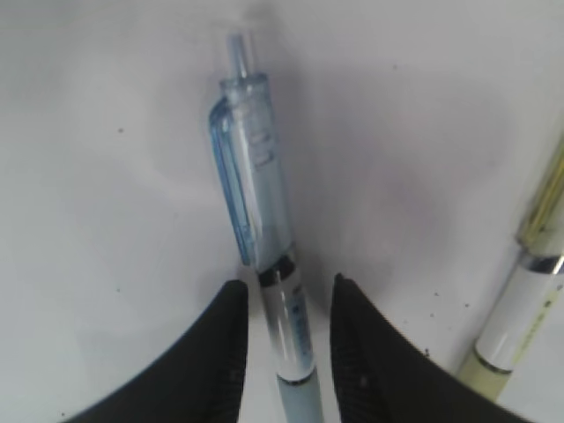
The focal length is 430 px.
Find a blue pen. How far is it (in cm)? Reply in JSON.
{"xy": [265, 265], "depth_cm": 11.1}
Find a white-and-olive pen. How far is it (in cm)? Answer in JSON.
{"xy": [529, 292], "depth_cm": 11.6}
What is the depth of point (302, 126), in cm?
10.5
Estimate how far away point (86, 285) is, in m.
0.120
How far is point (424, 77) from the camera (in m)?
0.102
